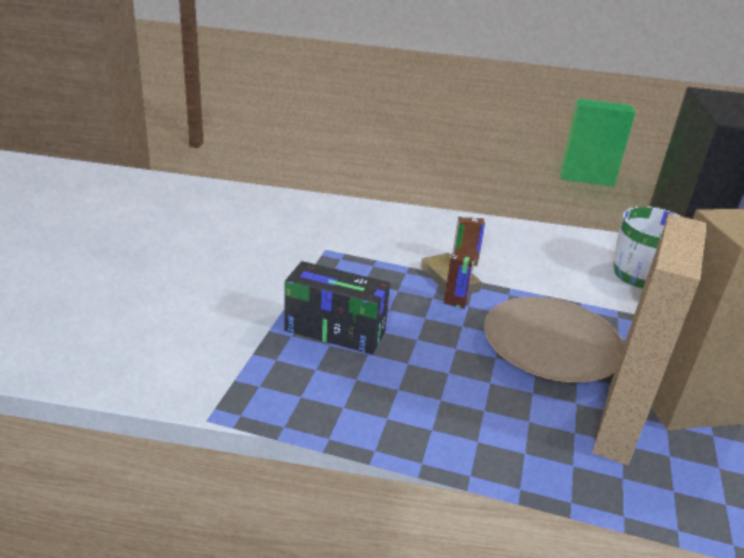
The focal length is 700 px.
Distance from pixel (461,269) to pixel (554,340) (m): 0.13
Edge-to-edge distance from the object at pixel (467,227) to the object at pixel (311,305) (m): 0.18
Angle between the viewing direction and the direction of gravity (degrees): 57
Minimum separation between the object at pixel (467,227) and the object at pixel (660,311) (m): 0.25
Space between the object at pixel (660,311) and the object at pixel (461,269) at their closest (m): 0.19
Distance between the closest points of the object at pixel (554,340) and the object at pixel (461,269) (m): 0.03
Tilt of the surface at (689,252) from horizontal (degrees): 0
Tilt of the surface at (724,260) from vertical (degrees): 0
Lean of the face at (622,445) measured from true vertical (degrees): 0
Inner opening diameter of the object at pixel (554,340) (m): 0.15
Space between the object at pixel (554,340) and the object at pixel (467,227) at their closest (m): 0.10
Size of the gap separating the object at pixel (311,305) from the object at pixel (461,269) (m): 0.09
